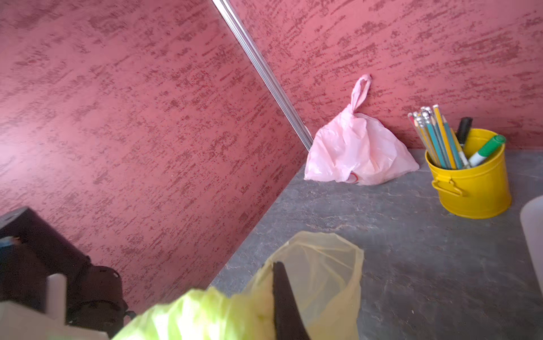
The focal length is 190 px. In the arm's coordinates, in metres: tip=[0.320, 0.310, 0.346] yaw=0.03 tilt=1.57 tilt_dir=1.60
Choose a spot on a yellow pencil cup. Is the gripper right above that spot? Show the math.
Yellow pencil cup: at (473, 182)
Spot straight below the gripper: below the picture
Error right in the picture ≈ 0.216 m
Error up in the picture ≈ 0.194 m
Picture right, in the arm's axes = (cos(yaw), sin(yaw)) = (cos(0.03), sin(0.03)) = (1.000, 0.030)
Picture up, in the arm's axes = (-sin(yaw), cos(yaw)) = (-0.030, 1.000)
Move = error right × picture right + error up × picture up = 0.216 × (1.000, 0.030) + 0.194 × (-0.030, 1.000) = (0.210, 0.200) m
New position = tip + move = (0.320, 0.310) + (0.210, 0.200) = (0.530, 0.510) m
Length of the move = √(0.210² + 0.200²) = 0.290 m
Lined up (within 0.02 m)? 0.290 ≥ 0.02, so no
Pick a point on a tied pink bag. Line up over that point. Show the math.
Tied pink bag: at (355, 153)
Spot straight below the gripper: below the picture
Error right in the picture ≈ 0.110 m
Error up in the picture ≈ 0.350 m
Picture right, in the arm's axes = (cos(yaw), sin(yaw)) = (cos(0.03), sin(0.03)) = (1.000, 0.030)
Picture up, in the arm's axes = (-sin(yaw), cos(yaw)) = (-0.030, 1.000)
Move = error right × picture right + error up × picture up = 0.110 × (1.000, 0.030) + 0.350 × (-0.030, 1.000) = (0.100, 0.353) m
New position = tip + move = (0.320, 0.310) + (0.100, 0.353) = (0.420, 0.663) m
Length of the move = √(0.100² + 0.353²) = 0.367 m
Lined up already (within 0.02 m)? 0.367 ≥ 0.02, so no
